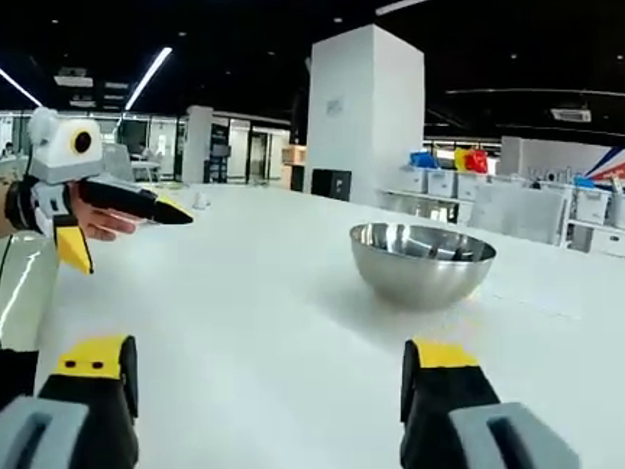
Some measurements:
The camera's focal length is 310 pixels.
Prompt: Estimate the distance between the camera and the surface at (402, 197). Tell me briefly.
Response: About 120.5 inches from the camera.

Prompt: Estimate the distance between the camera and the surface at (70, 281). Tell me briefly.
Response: About 12.1 inches from the camera.

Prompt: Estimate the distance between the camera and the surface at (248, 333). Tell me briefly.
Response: About 11.7 inches from the camera.

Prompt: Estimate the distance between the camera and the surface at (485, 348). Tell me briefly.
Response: About 11.3 inches from the camera.

